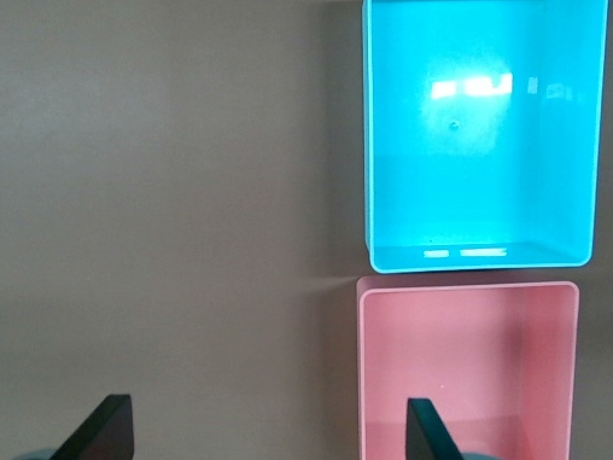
Prompt: Compare pixel (579, 65) with pixel (471, 453): which one is closer to the camera?
(A) pixel (471, 453)
(B) pixel (579, 65)
Response: B

Prompt: What distance is pixel (336, 386) from the camera at?
(A) 94.3cm
(B) 144.6cm
(C) 61.5cm
(D) 40.1cm
Response: C

Prompt: What's the z-distance of pixel (505, 431) from the camera?
(A) 43.8cm
(B) 62.7cm
Response: B

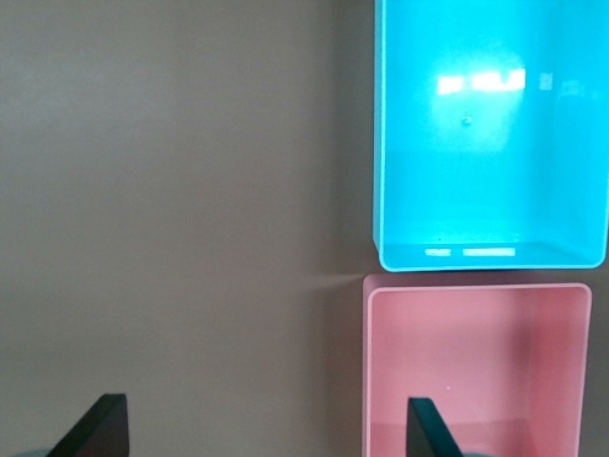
Prompt: What distance is pixel (297, 57) from the camera at?
(A) 200.1cm
(B) 56.0cm
(C) 105.9cm
Response: B

Prompt: What's the z-distance of pixel (354, 203) from the camera?
(A) 28.4cm
(B) 58.4cm
Response: B

